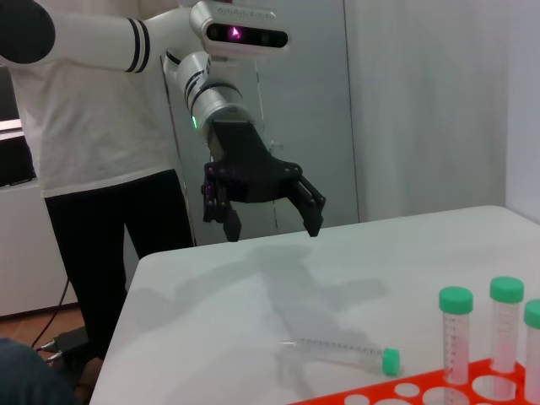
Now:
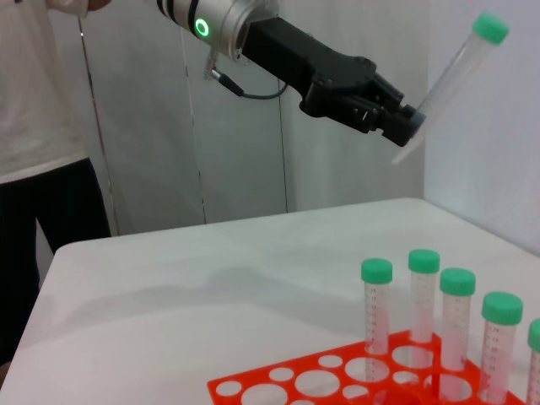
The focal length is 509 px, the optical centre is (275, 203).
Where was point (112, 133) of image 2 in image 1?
[188, 139]
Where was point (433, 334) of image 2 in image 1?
[516, 364]
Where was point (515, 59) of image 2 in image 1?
out of view
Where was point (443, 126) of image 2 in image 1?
[526, 132]
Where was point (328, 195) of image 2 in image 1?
[401, 198]
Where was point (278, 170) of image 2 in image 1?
[349, 172]
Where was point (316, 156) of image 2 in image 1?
[389, 158]
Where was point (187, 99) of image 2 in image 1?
[258, 104]
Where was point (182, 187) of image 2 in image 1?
hidden
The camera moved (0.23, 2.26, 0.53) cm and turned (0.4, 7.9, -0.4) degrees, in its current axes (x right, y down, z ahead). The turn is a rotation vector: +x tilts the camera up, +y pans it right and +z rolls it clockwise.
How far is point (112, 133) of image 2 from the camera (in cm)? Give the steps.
In image 1: (188, 139)
Lens distortion: small
With the camera's turn undone = (188, 139) rotated by (-0.4, -7.9, 0.4) degrees = (114, 140)
Shift in y = 140 - 133 = 7 px, too small to triangulate
Estimated depth ≈ 204.9 cm
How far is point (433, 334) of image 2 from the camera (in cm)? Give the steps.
In image 1: (516, 364)
Lens distortion: small
With the camera's turn undone = (516, 364) rotated by (-0.4, -7.9, 0.4) degrees = (434, 361)
Shift in y = 361 - 334 = 27 px
Pixels from centre = 361 - 203 = 158 px
Depth = (focal length × move down - pixels from centre × move ahead) / shift = (509 × 2.26 - 158 × 0.53) / 27 = (1150.34 - 83.74) / 27 = 1066.6 / 27 = 39.5 cm
